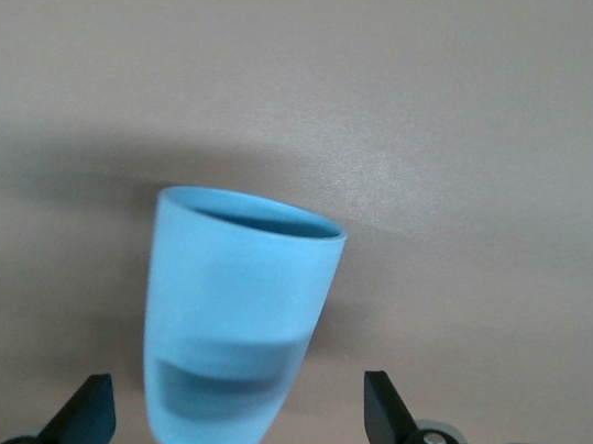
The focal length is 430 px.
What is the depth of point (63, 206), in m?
0.213
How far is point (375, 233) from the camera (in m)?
0.220
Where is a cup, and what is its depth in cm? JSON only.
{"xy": [244, 263], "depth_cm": 14.4}
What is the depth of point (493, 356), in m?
0.231
